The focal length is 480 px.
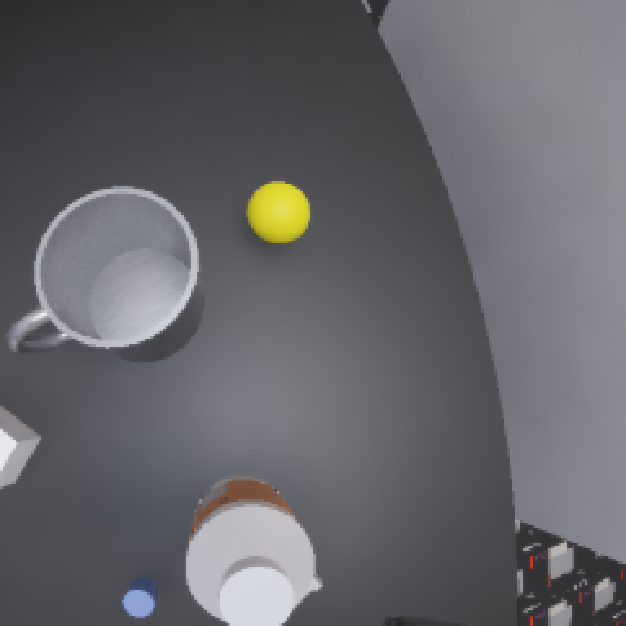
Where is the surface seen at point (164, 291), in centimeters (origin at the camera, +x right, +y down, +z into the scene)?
(-9.4, -1.5, 29.8)

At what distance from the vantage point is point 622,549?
539mm

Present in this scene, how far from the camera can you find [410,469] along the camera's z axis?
314 millimetres

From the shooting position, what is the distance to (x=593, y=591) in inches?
46.71

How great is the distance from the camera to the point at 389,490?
0.309 meters

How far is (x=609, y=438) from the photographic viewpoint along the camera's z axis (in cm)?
57.8

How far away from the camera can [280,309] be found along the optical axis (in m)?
0.315

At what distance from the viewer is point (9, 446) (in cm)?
22.7

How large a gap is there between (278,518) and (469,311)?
21.3cm

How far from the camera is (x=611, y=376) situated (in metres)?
0.569

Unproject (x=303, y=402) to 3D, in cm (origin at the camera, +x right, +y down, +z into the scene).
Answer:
(-0.5, 5.7, 30.7)

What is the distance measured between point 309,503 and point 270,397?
2.93 inches

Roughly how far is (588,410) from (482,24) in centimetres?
58.8
